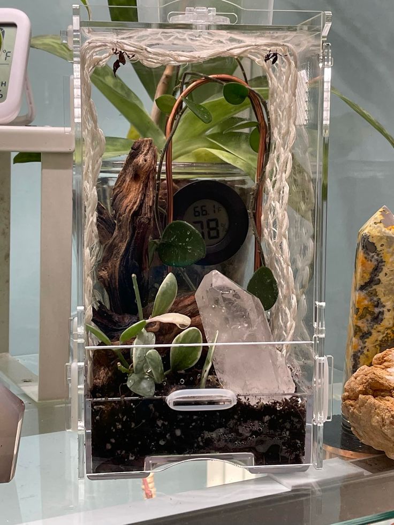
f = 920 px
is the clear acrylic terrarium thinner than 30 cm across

Yep

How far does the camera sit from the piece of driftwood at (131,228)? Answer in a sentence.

The z-distance from the camera to the piece of driftwood at (131,228) is 41.9 cm.

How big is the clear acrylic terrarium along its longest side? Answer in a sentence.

The longest side of the clear acrylic terrarium is approximately 20.7 cm.

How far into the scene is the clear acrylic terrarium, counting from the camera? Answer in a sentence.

Measured from the camera, the clear acrylic terrarium is 41.5 cm away.

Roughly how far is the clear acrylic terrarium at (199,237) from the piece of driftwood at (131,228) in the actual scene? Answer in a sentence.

The Euclidean distance from the clear acrylic terrarium at (199,237) to the piece of driftwood at (131,228) measures 3.2 cm.

